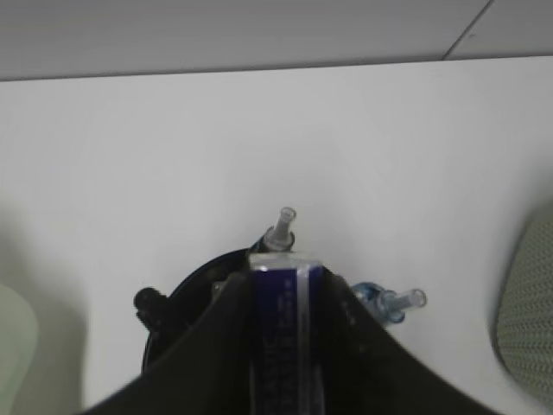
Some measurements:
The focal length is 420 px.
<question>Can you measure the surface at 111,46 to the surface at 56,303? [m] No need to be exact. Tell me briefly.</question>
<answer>Measured point to point, the surface at 111,46 and the surface at 56,303 are 0.16 m apart.</answer>
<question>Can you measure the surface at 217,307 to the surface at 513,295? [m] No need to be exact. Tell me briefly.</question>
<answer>Measured point to point, the surface at 217,307 and the surface at 513,295 are 0.23 m apart.</answer>
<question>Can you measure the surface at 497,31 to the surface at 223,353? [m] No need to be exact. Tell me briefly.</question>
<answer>Measured point to point, the surface at 497,31 and the surface at 223,353 are 0.33 m apart.</answer>
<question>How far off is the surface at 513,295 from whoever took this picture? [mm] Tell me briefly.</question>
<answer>The surface at 513,295 is at a depth of 261 mm.</answer>
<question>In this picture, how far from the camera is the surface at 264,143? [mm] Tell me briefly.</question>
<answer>The surface at 264,143 has a depth from the camera of 289 mm.</answer>
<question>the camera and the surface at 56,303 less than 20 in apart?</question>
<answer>Yes.</answer>
